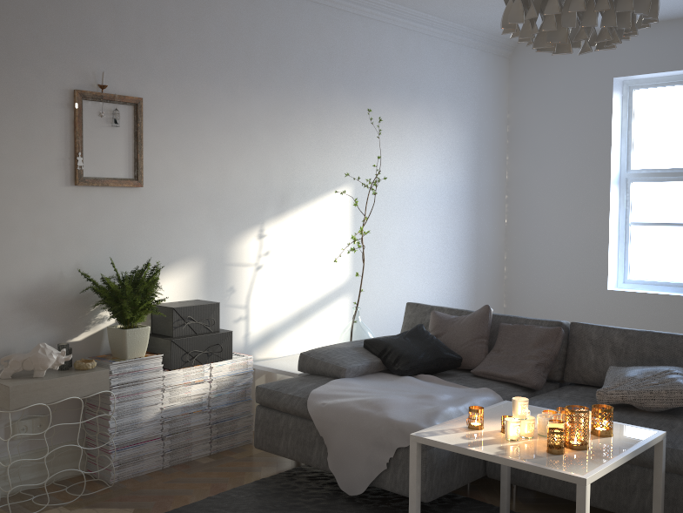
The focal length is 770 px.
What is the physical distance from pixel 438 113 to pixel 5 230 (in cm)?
363

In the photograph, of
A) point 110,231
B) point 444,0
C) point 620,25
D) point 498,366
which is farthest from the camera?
point 444,0

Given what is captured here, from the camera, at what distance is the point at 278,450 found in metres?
3.87

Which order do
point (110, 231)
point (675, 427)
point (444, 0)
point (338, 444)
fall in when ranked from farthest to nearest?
point (444, 0)
point (110, 231)
point (338, 444)
point (675, 427)

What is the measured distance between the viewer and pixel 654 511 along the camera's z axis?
3.01 metres

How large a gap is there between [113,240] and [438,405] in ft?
5.99

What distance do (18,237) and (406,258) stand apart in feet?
10.1

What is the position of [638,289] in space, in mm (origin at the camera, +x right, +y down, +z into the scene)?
(2422, 270, 6441)

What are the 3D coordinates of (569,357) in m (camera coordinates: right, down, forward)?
(1.22, 0.54, 4.21)

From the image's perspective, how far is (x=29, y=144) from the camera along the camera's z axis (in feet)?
11.7

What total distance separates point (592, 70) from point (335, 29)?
2.45m

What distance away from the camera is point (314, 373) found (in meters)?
4.16

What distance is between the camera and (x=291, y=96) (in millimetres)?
4865

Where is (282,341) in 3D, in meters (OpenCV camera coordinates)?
(-0.38, 0.54, 4.91)

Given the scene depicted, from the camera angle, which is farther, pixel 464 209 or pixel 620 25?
pixel 464 209

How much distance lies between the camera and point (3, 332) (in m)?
3.51

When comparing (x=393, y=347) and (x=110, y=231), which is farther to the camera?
(x=393, y=347)

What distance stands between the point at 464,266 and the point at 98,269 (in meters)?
3.46

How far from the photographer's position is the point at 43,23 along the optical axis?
11.7 feet

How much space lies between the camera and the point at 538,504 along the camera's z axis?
357 centimetres

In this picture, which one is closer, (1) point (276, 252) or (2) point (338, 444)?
(2) point (338, 444)

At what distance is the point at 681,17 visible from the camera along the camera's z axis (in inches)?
233

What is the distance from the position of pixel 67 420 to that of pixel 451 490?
1888 mm
